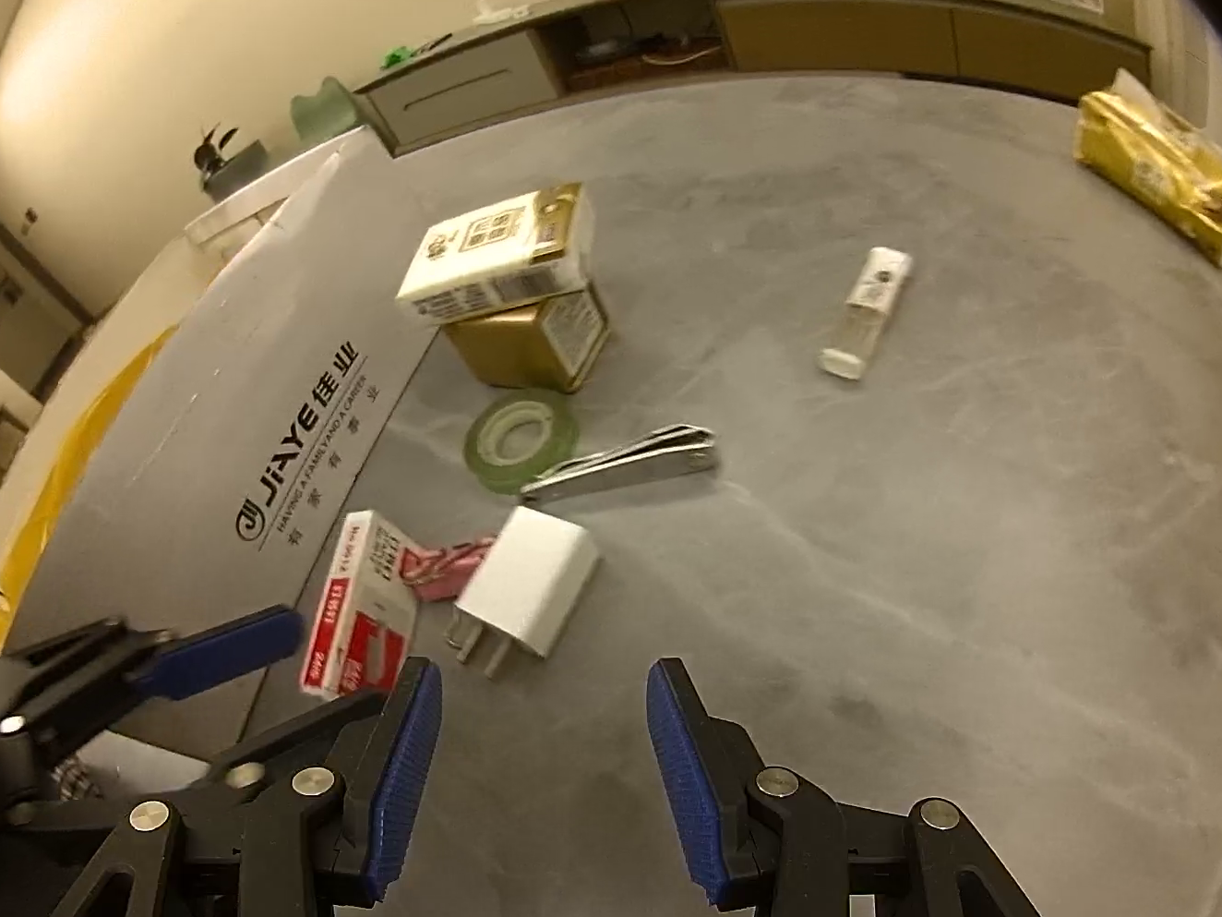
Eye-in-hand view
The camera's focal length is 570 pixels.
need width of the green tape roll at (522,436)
4.8 centimetres

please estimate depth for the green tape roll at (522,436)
23.7 centimetres

